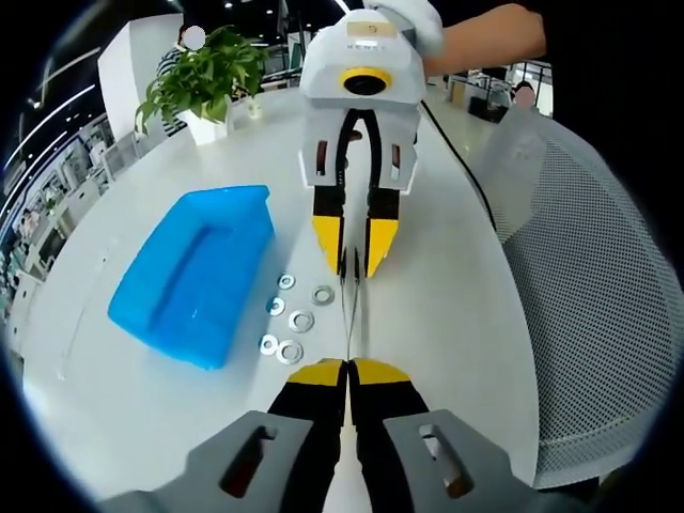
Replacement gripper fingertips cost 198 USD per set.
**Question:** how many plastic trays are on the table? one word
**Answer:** One

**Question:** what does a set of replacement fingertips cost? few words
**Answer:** 198 USD per set

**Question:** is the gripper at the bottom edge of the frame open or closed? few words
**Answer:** Closed, fingertips together

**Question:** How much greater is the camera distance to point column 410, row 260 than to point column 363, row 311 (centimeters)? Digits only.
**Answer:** 3.1

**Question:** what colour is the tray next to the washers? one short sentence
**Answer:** The tray is blue.

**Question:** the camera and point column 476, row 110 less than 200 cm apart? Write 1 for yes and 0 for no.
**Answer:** 0

